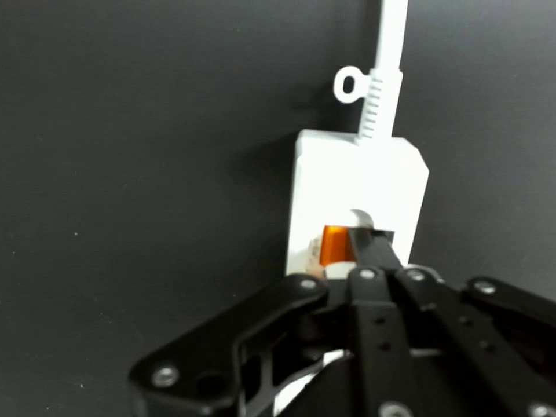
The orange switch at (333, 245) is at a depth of 17 centimetres.
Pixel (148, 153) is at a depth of 20 centimetres.
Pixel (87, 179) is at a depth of 21 centimetres.
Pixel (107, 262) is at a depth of 23 centimetres.
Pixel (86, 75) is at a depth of 19 centimetres.
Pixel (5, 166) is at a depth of 21 centimetres.
